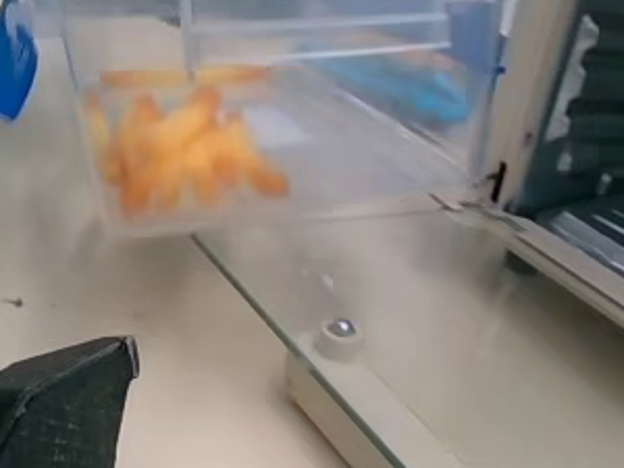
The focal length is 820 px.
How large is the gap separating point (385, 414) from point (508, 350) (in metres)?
0.091

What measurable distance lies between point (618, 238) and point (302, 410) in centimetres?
17.5

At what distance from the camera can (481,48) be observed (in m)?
0.331

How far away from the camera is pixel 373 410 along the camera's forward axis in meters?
0.248

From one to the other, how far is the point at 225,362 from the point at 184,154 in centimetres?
7.5

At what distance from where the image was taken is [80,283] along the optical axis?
0.327 metres

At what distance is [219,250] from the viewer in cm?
36.3

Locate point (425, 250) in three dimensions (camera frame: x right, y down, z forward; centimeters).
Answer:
(5.5, 0.8, 39.7)

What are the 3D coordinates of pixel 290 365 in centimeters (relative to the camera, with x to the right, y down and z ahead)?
(-0.7, 4.3, 27.2)

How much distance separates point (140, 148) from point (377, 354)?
11.1cm

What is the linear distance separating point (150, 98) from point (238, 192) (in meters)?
0.045

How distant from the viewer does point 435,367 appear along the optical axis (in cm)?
30.0

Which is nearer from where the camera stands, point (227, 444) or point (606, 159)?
point (227, 444)

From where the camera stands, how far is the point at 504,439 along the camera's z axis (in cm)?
26.4

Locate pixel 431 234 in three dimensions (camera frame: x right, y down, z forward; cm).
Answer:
(6.1, 0.0, 41.9)

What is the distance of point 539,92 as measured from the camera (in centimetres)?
35.3

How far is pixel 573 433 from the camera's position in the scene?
0.271 meters

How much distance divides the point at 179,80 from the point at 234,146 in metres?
0.029

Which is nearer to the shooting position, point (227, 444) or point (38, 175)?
point (227, 444)

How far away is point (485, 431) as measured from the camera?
0.266 metres
